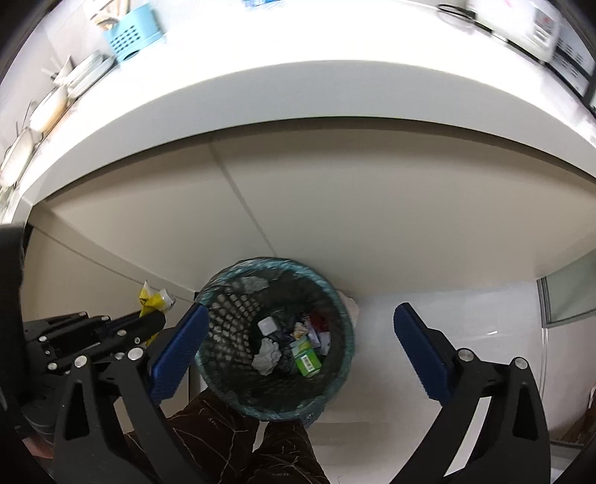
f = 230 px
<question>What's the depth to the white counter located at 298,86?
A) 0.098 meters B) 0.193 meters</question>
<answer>A</answer>
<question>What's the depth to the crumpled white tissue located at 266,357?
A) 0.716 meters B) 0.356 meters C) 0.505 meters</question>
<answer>C</answer>
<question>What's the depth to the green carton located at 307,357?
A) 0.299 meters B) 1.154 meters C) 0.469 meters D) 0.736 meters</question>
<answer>C</answer>
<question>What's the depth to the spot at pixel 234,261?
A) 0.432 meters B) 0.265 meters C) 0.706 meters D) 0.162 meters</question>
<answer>A</answer>
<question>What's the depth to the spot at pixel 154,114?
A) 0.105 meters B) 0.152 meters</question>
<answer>A</answer>
